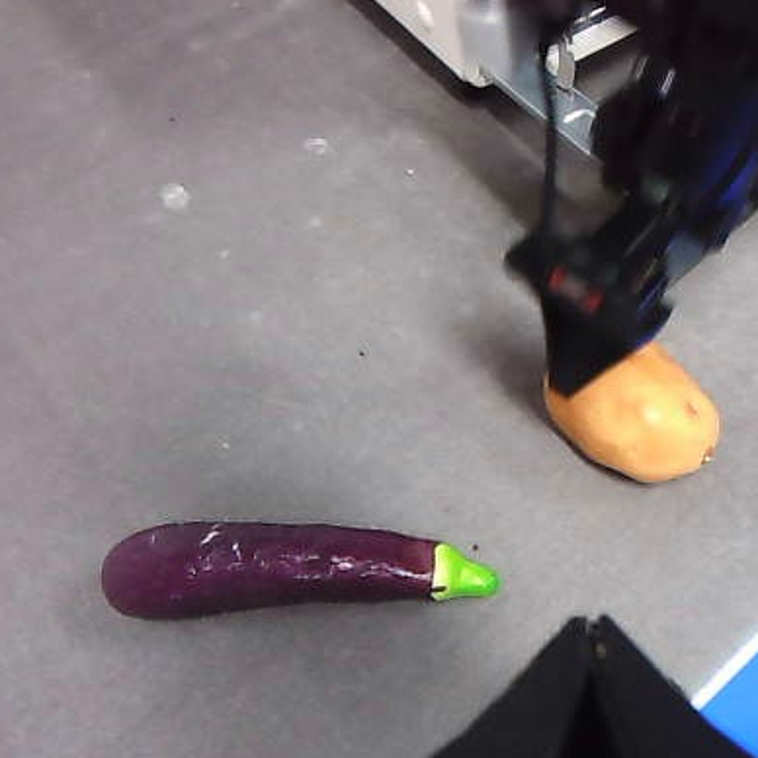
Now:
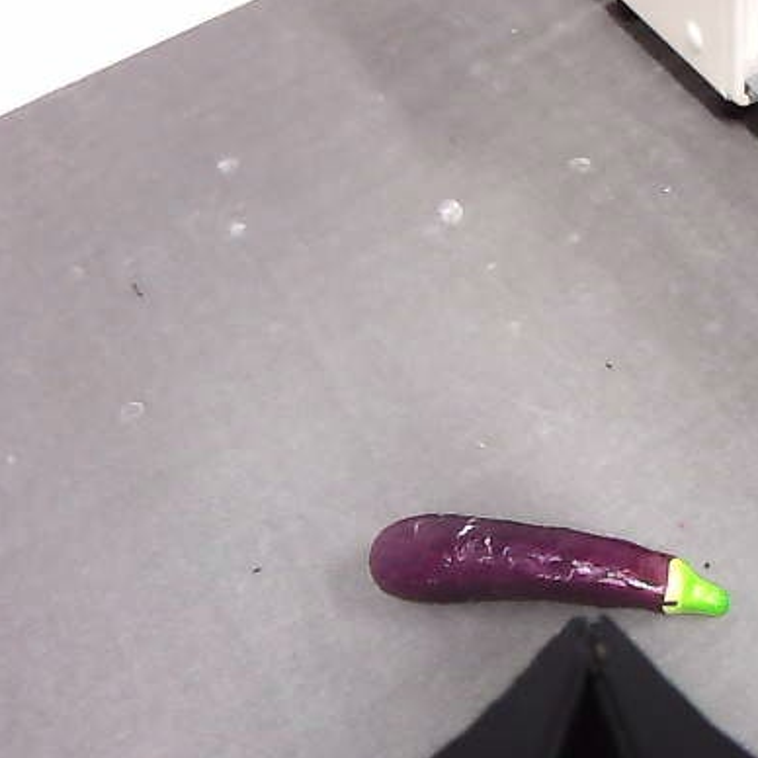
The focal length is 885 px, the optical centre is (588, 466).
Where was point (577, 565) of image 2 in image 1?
[337, 561]
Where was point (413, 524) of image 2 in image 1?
[149, 537]
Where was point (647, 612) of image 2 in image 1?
[416, 601]
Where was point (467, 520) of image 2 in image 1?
[211, 526]
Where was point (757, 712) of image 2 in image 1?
hidden
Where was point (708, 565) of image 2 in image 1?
[476, 547]
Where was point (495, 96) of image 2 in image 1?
[218, 74]
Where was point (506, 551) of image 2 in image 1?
[258, 555]
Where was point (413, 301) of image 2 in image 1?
[137, 295]
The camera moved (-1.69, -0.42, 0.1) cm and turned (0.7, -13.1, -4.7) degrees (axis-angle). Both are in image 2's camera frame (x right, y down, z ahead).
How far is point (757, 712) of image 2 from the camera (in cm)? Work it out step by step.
In image 1: hidden, so can't triangulate
Depth by eye ≈ 38.8 cm
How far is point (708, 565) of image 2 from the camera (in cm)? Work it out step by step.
In image 1: (476, 547)
Lens distortion: small
Corrected for the turn = (476, 547) rotated by (-0.7, 13.1, 4.7) degrees = (672, 557)
Shift in x = 672 - 708 = -36 px
Pixels from centre = 672 - 588 = 84 px
Depth = (focal length * move right - pixels from centre * move ahead) / shift = (885 * (-1.69) - 84 * 0.1) / (-36) = (-1495.65 - 8.4) / (-36) = -1504.05 / (-36) = 41.8 cm
